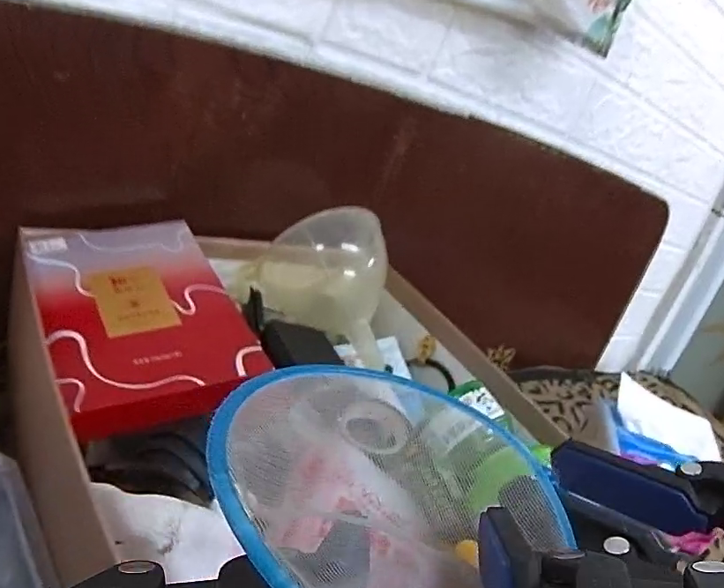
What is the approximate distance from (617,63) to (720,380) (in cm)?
89.8

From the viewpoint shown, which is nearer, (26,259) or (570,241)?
(26,259)

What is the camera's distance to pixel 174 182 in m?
0.388

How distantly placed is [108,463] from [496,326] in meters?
0.436

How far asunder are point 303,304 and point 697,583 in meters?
0.336

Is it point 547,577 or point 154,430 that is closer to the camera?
point 547,577

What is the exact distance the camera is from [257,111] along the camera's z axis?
15.52 inches

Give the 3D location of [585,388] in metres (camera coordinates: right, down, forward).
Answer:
(0.247, 0.102, 0.696)

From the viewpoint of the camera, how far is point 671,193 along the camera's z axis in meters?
0.770

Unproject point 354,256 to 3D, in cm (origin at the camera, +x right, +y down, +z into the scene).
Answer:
(-0.4, -2.3, 40.5)

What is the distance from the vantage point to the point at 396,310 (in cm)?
46.6

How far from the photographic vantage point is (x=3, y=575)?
0.229m

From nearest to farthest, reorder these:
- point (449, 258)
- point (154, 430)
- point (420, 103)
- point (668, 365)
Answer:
point (154, 430) → point (420, 103) → point (449, 258) → point (668, 365)

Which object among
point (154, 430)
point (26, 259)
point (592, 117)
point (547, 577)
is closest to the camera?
point (547, 577)

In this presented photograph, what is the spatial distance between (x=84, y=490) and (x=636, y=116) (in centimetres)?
64.3

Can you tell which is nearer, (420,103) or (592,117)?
(420,103)

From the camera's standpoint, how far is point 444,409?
15.6 cm

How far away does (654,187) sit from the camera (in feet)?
2.417

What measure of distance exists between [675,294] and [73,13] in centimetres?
87.3

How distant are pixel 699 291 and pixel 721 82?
0.341 meters

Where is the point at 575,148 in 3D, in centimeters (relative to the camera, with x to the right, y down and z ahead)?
(20.8, -14.8, 62.2)

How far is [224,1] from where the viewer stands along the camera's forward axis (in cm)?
36.8

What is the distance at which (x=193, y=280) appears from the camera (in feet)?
1.111
